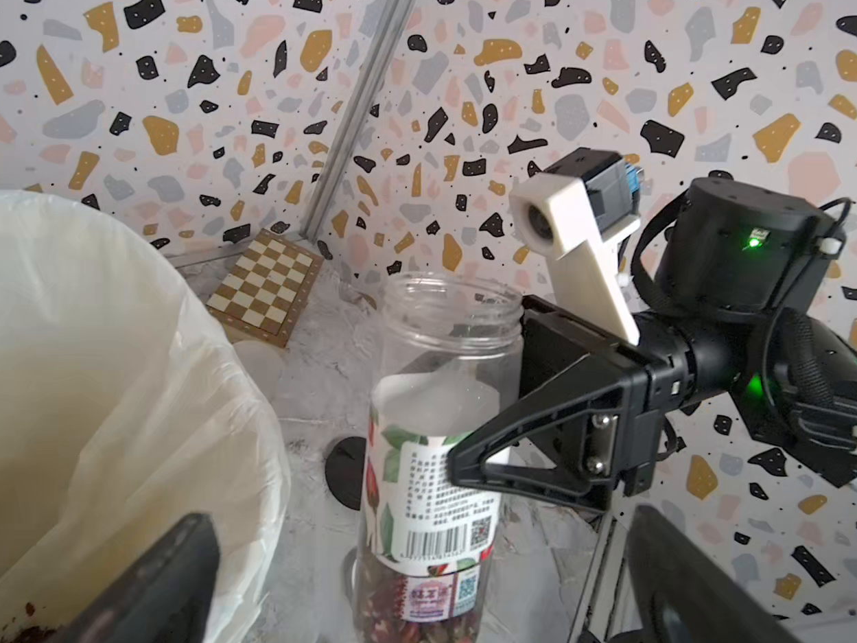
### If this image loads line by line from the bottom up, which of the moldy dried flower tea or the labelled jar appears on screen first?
The moldy dried flower tea

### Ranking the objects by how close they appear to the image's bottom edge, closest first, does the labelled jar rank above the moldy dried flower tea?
No

